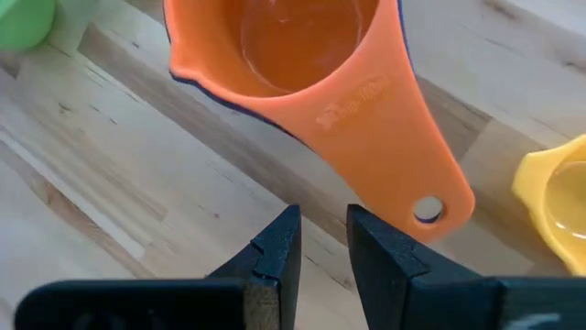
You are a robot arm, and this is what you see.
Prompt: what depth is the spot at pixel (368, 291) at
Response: 8.2 cm

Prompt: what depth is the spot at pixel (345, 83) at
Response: 9.0 cm

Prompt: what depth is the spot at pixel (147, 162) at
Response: 18.1 cm

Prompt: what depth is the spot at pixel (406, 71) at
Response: 8.6 cm

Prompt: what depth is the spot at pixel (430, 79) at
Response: 13.7 cm

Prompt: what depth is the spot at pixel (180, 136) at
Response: 17.4 cm

